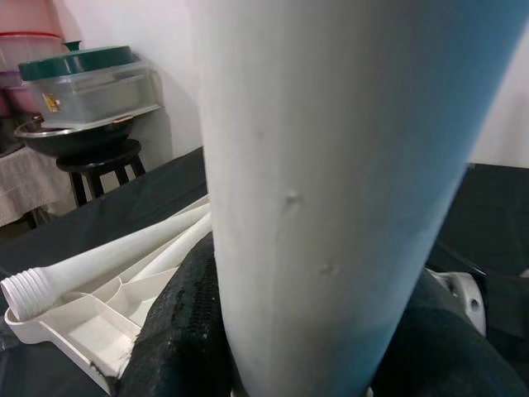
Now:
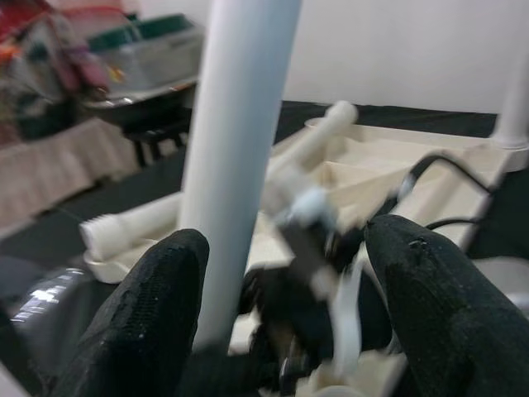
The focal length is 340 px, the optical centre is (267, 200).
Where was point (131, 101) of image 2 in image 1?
[68, 132]
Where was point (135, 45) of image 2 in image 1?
[75, 75]
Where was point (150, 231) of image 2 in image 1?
[84, 284]
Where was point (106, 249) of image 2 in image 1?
[30, 306]
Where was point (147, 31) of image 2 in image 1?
[88, 61]
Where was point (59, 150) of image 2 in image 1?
out of view
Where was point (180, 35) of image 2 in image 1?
[125, 68]
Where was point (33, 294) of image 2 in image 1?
out of view
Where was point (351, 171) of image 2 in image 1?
hidden
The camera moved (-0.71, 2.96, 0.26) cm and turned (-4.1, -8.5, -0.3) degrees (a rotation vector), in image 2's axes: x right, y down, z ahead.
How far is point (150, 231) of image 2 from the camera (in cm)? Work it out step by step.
Same point in image 1: (84, 284)
Lens distortion: small
Corrected for the turn = (84, 284) rotated by (4.1, 8.5, 0.3) degrees = (146, 253)
Shift in y = 253 - 231 = 22 px
Pixels from centre = 253 - 200 = 53 px
Depth = (focal length · move down - pixels from centre · move ahead) / shift = (340 · 2.96 - 53 · 0.26) / 22 = (1006.4 - 13.78) / 22 = 992.62 / 22 = 45.1 cm
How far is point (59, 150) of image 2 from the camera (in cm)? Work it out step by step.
Same point in image 1: out of view, so can't triangulate
Estimated depth ≈ 113.9 cm
